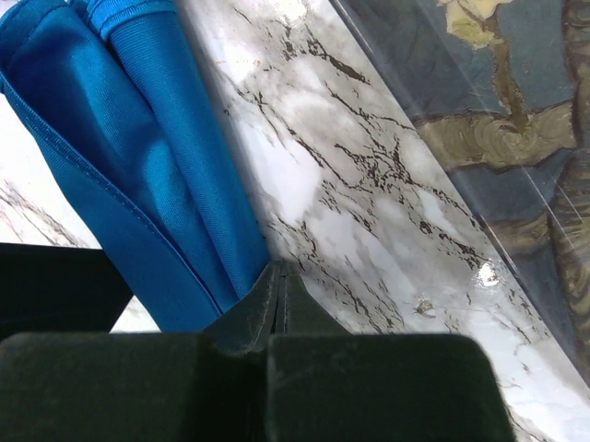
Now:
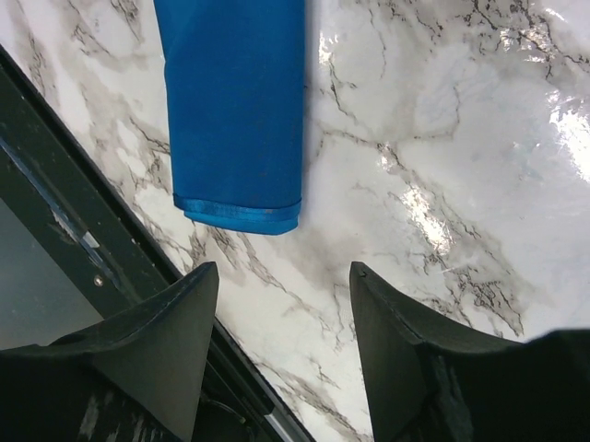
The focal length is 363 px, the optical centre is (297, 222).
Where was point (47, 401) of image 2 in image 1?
on the gripper
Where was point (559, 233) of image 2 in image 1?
out of view
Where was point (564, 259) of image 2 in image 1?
out of view
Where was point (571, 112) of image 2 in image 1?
out of view
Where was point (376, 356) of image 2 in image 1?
on the gripper
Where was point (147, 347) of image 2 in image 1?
on the gripper
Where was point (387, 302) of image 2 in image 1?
on the gripper
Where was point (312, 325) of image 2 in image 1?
out of view
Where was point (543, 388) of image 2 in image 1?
on the gripper
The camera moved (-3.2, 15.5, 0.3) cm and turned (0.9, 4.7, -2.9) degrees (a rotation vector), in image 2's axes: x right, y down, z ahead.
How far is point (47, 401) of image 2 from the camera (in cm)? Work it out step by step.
Match in image 1: it moves with the camera, so can't triangulate
Depth by eye ~ 5.3 cm
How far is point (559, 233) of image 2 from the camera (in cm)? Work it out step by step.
Match in image 1: out of view, so can't triangulate
Depth by eye ~ 17.3 cm
